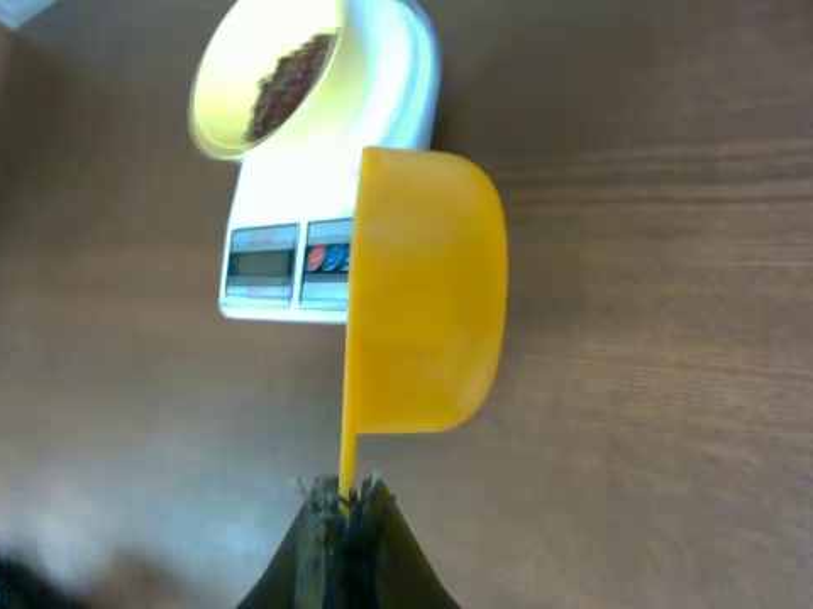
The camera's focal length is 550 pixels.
> Say which is more distant from the camera: the white scale at x=292, y=208 or the small yellow scoop at x=427, y=239. Use a full sentence.
When the white scale at x=292, y=208 and the small yellow scoop at x=427, y=239 are compared by camera distance, the farther is the white scale.
> Give the true size of the small yellow scoop at x=427, y=239 along its longest axis. (Unit: inches) A rough figure will do. Use a full sentence.
The true length of the small yellow scoop at x=427, y=239, not its pixel size, is 2 in.
> what is distance of the pale yellow bowl at x=266, y=26 to the camera
(Unit: inches) A rough figure will do. Use a full sentence.
The pale yellow bowl at x=266, y=26 appears at a camera distance of 14 in.
